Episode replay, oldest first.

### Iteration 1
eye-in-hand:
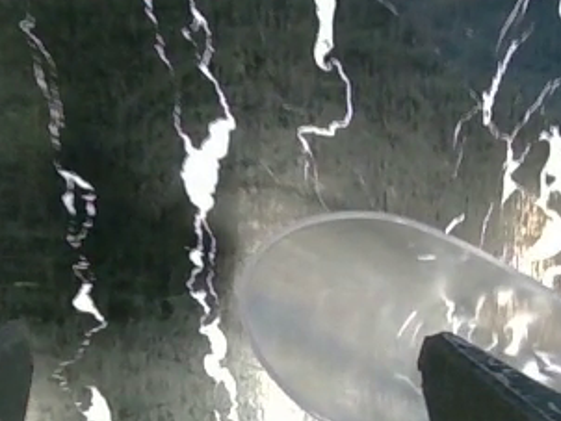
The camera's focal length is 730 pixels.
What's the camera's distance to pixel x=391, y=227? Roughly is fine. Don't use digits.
Twenty-three centimetres.

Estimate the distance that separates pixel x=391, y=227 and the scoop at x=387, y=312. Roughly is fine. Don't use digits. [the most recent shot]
Three centimetres.

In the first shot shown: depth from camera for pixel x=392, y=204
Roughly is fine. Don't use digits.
Twenty-three centimetres.


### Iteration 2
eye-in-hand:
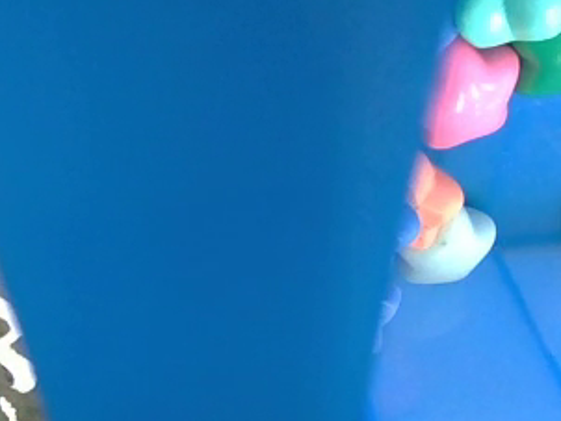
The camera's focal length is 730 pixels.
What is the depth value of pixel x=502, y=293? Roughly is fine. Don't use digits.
Eighteen centimetres.


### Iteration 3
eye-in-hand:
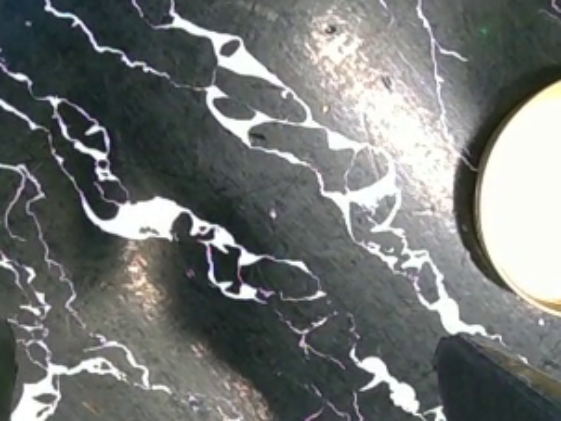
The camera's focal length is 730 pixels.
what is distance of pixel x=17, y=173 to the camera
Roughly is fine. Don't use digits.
Twenty-four centimetres.


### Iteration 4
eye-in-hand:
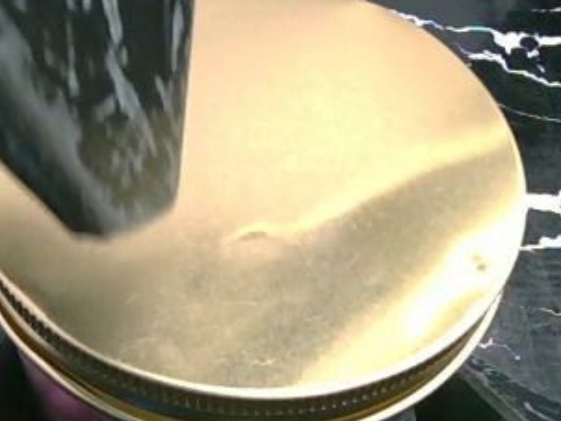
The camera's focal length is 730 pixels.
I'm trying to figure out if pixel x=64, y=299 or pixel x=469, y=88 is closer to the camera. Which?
Pixel x=64, y=299.

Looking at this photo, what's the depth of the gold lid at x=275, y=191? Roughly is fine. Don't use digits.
Ten centimetres.

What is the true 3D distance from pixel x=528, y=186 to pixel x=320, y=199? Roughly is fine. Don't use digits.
Twelve centimetres.

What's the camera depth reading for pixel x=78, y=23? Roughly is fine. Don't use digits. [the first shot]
Twenty centimetres.

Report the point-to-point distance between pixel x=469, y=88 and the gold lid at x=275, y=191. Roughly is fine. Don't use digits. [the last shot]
Four centimetres.

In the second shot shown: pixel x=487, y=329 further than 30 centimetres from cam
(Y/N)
N.

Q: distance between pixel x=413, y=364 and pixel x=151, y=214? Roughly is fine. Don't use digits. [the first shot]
Ten centimetres.

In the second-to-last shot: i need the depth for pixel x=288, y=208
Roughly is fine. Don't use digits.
Twenty-five centimetres.

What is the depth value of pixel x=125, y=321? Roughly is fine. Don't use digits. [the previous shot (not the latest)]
Twenty-five centimetres.

